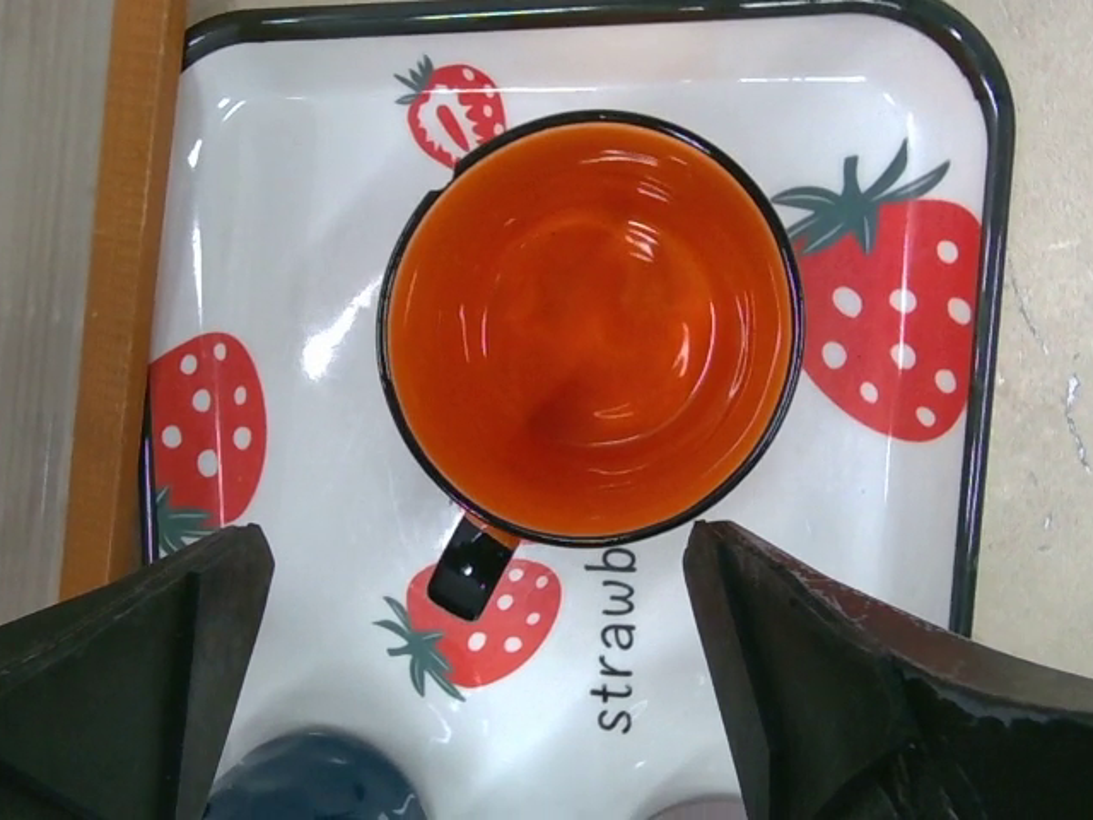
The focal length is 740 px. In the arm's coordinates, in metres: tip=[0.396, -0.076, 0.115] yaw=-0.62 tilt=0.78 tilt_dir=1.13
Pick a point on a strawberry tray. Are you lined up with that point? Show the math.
Strawberry tray: pixel (550, 721)
Going straight down, the gripper lands at: (490, 530)
Error right in the picture: about 0.003 m
Error up in the picture: about -0.085 m
Picture right, in the arm's axes = (cos(yaw), sin(yaw)) = (cos(-0.62), sin(-0.62)) = (0.814, -0.581)
Picture up, in the arm's axes = (-sin(yaw), cos(yaw)) = (0.581, 0.814)
Move = error right * picture right + error up * picture up = 0.003 * (0.814, -0.581) + (-0.085) * (0.581, 0.814) = (-0.047, -0.071) m
Goal = tip + move = (0.396, -0.076) + (-0.047, -0.071) = (0.349, -0.147) m
Distance to move = sqrt((-0.047)^2 + (-0.071)^2) = 0.085 m
Lined up (within 0.02 m)? 0.085 >= 0.02, so no
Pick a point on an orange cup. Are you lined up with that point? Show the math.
Orange cup: pixel (590, 320)
Going straight down, the gripper lands at: (490, 530)
Error right in the picture: about 0.016 m
Error up in the picture: about 0.050 m
Picture right, in the arm's axes = (cos(yaw), sin(yaw)) = (cos(-0.62), sin(-0.62)) = (0.814, -0.581)
Picture up, in the arm's axes = (-sin(yaw), cos(yaw)) = (0.581, 0.814)
Move = error right * picture right + error up * picture up = 0.016 * (0.814, -0.581) + 0.050 * (0.581, 0.814) = (0.042, 0.031) m
Goal = tip + move = (0.396, -0.076) + (0.042, 0.031) = (0.438, -0.045) m
Distance to move = sqrt(0.042^2 + 0.031^2) = 0.052 m
Lined up (within 0.02 m)? 0.052 >= 0.02, so no
